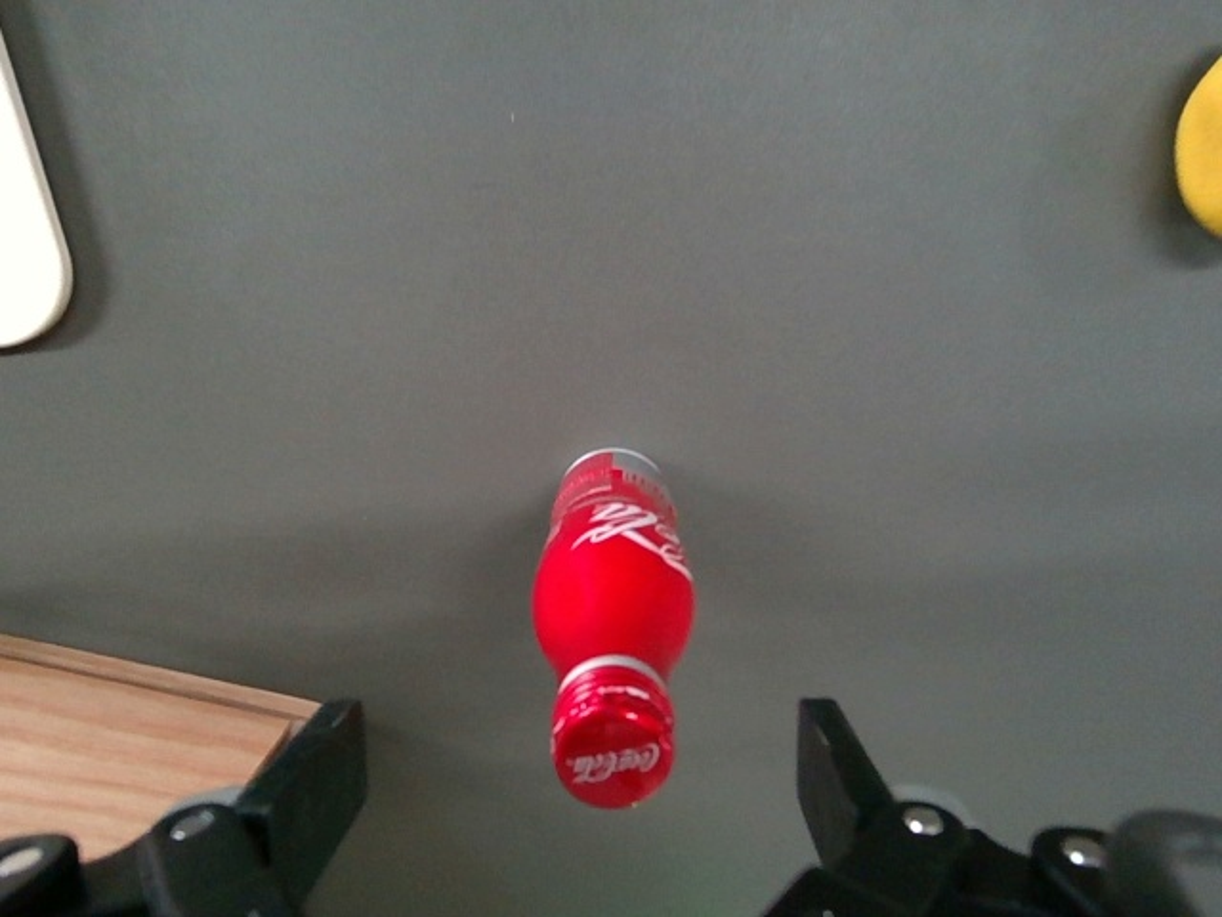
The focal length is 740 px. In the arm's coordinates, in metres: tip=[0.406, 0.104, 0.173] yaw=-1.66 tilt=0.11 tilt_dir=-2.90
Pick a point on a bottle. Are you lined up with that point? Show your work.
Bottle: at (613, 583)
Spot straight below the gripper: (575, 676)
Offset right in the picture ≈ 0.010 m
Offset up in the picture ≈ 0.010 m
Picture right, in the arm's axes = (cos(yaw), sin(yaw)) = (cos(-1.66), sin(-1.66)) = (-0.089, -0.996)
Picture up, in the arm's axes = (-sin(yaw), cos(yaw)) = (0.996, -0.089)
Move = offset right × picture right + offset up × picture up = 0.010 × (-0.089, -0.996) + 0.010 × (0.996, -0.089) = (0.009, -0.011) m
Target = tip + move = (0.406, 0.104) + (0.009, -0.011) = (0.415, 0.093) m
Length of the move = √(0.009² + (-0.011)²) = 0.014 m
Lined up (within 0.02 m)? 0.014 < 0.02, so yes
